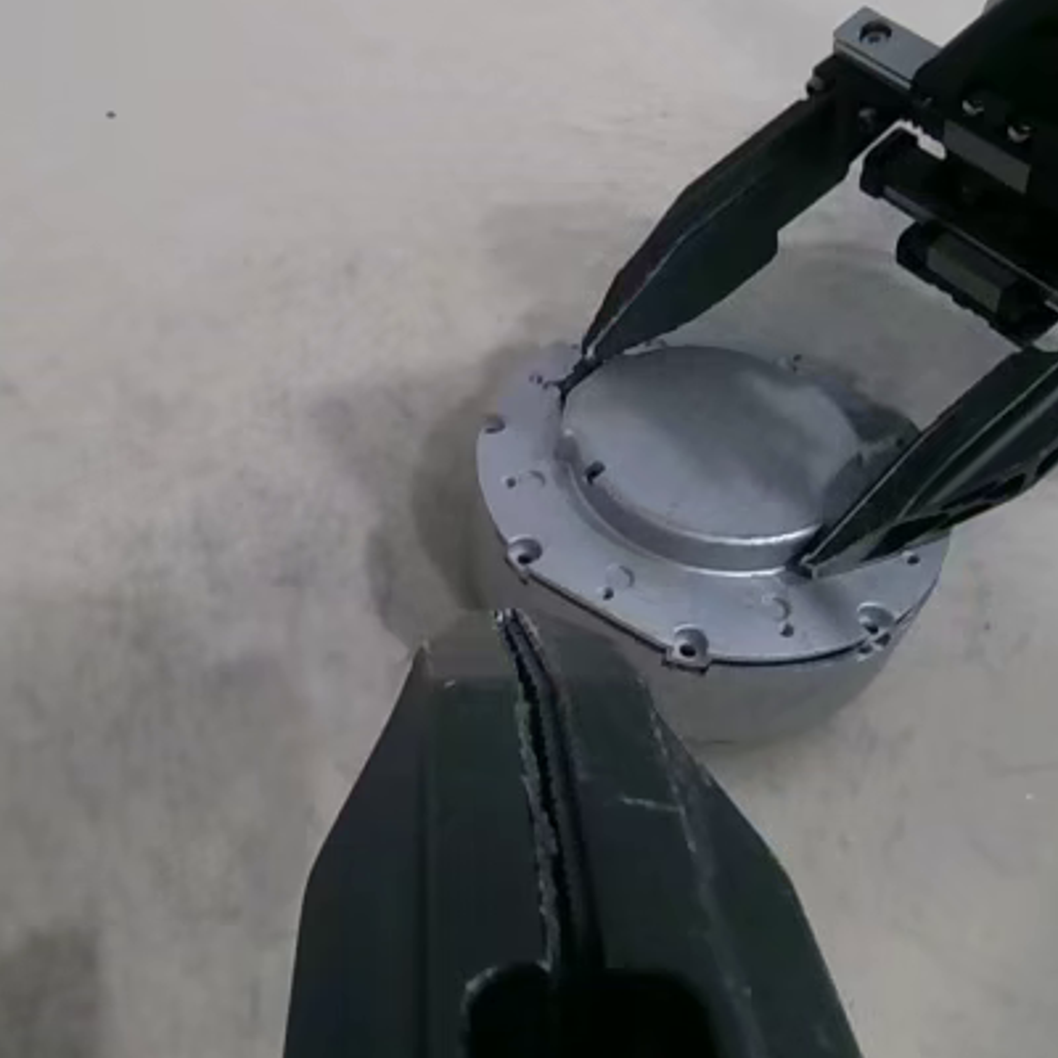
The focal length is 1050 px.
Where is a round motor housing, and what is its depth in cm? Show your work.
Pixel: (657, 498)
Edge pixels: (490, 418), (902, 634)
Span in the image = √((902 - 490)² + (634 - 418)²) = 465 px
Actual span ≈ 8.9 cm
Distance = focal length · actual span / span in the image = 1050 · 8.9 / 465 = 20.1 cm
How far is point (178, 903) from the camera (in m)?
0.179
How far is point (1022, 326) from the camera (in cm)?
20.9
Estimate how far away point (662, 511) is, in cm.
19.3
